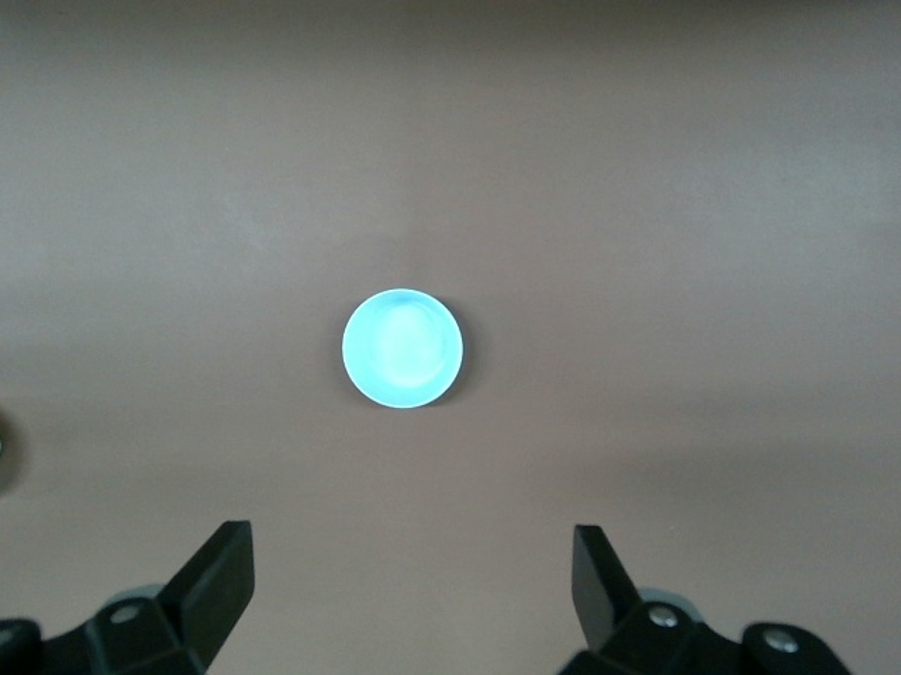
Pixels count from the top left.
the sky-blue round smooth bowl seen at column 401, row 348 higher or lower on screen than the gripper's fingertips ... higher
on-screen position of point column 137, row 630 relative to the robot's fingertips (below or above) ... below
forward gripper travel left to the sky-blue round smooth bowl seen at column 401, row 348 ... 420 mm
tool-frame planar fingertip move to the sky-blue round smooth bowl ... 41 mm left, 2 mm up
